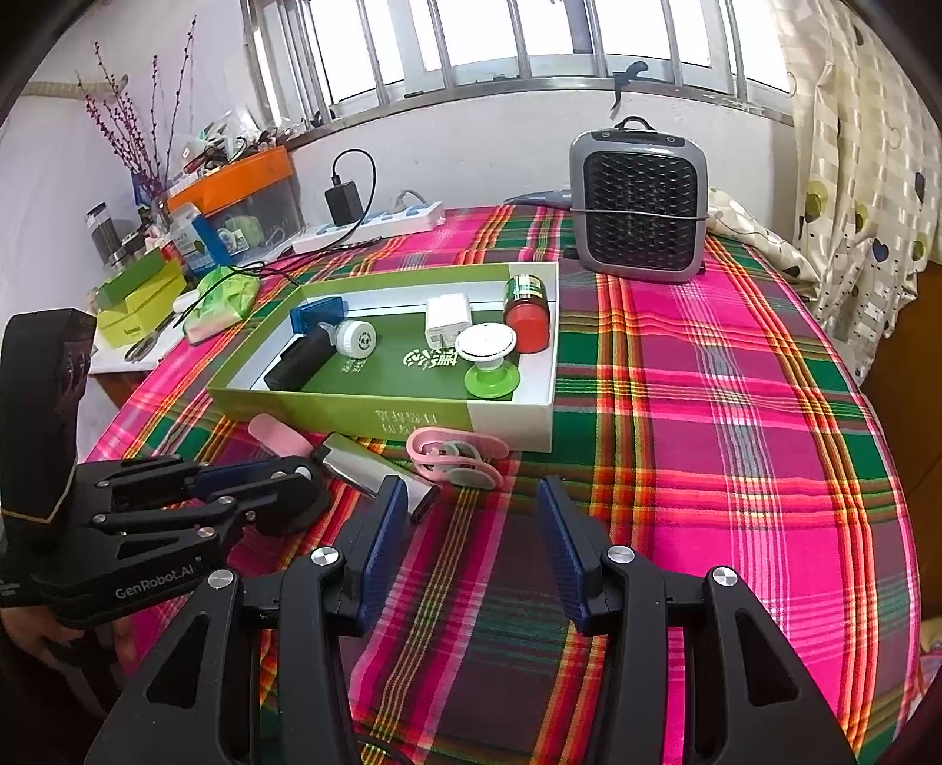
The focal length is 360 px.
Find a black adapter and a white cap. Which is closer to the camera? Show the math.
Black adapter: at (341, 198), depth ~ 47.1 cm
White cap: at (354, 336), depth ~ 24.2 cm
Depths: 24.2 < 47.1
Closer to the camera: white cap
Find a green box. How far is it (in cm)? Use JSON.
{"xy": [521, 421], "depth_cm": 16.1}
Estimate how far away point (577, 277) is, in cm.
29.9
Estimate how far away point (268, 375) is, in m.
0.233
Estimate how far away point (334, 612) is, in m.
0.063
